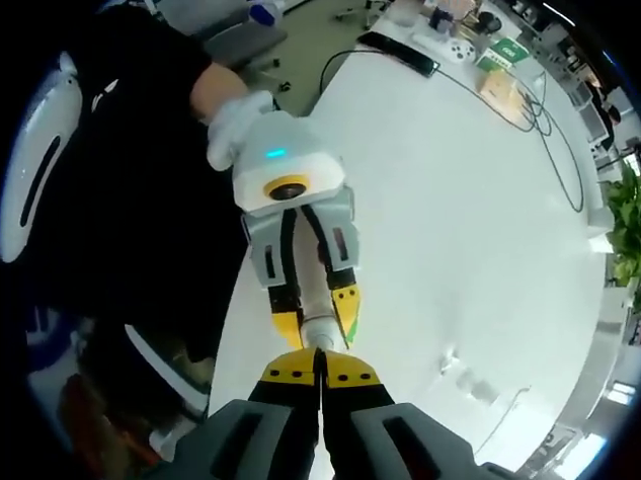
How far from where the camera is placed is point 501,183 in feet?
0.83

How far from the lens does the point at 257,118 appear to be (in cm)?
10.9

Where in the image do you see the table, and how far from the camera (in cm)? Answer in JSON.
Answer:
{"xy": [461, 221], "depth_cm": 24.3}

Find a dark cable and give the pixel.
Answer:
(508, 122)

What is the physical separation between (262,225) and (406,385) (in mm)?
261

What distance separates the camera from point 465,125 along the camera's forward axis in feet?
0.86

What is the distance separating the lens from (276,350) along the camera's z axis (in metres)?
0.22

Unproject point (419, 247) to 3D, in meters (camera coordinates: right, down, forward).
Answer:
(0.118, 0.008, 0.238)

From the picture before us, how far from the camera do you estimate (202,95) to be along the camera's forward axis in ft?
0.75

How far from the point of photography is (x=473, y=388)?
6.04 inches

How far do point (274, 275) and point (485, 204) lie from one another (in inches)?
11.93

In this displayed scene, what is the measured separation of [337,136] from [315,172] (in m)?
0.17

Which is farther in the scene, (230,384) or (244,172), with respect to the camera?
(230,384)

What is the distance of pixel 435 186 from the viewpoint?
0.25 meters

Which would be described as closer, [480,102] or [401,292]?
[401,292]

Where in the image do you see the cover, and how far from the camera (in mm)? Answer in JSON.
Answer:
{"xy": [449, 366], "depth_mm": 220}

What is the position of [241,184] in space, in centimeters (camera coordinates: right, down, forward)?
(-4.2, -3.0, 10.7)

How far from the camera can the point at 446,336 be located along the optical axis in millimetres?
225

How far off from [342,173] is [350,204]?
0.131ft

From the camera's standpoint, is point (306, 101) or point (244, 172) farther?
point (306, 101)
